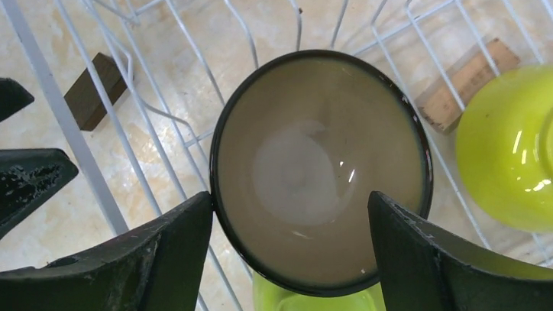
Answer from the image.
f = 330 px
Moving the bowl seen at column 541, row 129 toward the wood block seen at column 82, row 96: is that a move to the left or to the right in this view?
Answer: left
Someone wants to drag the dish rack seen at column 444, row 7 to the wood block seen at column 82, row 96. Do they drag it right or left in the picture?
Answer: left
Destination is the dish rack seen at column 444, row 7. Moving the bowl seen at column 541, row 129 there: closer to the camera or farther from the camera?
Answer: farther
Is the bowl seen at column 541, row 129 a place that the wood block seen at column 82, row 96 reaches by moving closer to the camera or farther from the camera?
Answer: closer
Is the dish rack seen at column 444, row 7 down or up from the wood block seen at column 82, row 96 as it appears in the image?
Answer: up
